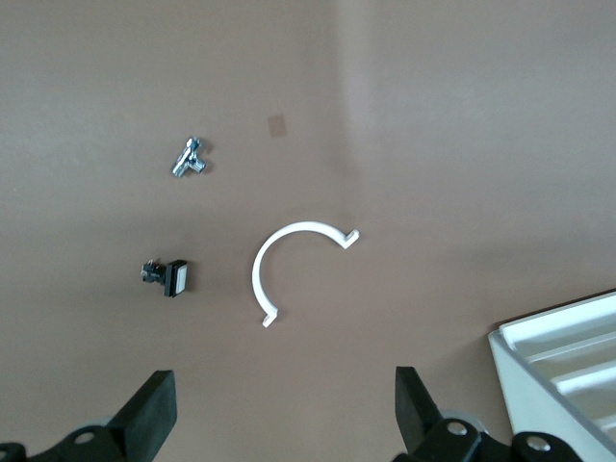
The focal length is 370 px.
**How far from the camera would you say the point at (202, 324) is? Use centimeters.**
59.1

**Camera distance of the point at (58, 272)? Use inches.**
22.5

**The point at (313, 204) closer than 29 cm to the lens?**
no

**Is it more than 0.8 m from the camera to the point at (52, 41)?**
no

